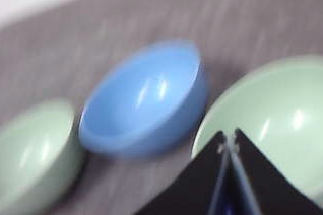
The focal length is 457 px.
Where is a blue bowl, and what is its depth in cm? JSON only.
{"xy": [146, 98], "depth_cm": 50.9}
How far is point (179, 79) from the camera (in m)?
0.496
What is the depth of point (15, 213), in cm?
41.9
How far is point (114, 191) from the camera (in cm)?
44.3
